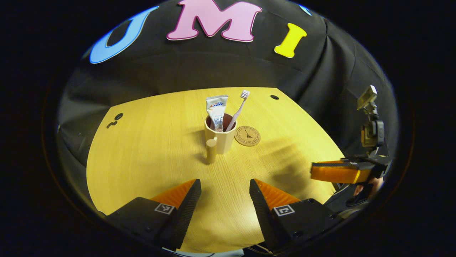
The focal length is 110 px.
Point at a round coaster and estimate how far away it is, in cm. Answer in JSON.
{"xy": [247, 136], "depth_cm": 37.2}
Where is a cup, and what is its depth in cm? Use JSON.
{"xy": [225, 136], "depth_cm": 25.2}
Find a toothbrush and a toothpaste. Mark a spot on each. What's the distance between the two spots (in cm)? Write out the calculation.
Toothbrush: at (246, 93), depth ≈ 23.3 cm
Toothpaste: at (216, 102), depth ≈ 22.4 cm
Offset in the image plane ≈ 6.9 cm
Depth offset = 23.3 − 22.4 = 0.9 cm
Distance = √(offset in the image plane² + depth offset²) = √(6.9² + 0.9²) = 7.0 cm
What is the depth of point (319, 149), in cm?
37.1
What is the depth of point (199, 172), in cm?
26.4
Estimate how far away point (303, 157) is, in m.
0.334
